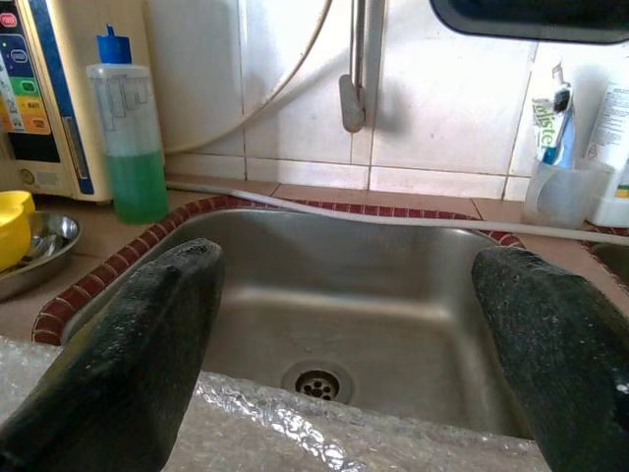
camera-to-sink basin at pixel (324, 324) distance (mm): 547
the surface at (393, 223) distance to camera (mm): 503
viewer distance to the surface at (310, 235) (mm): 534
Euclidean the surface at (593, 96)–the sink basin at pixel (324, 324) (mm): 455
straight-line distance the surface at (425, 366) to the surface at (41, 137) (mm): 520
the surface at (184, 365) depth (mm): 75
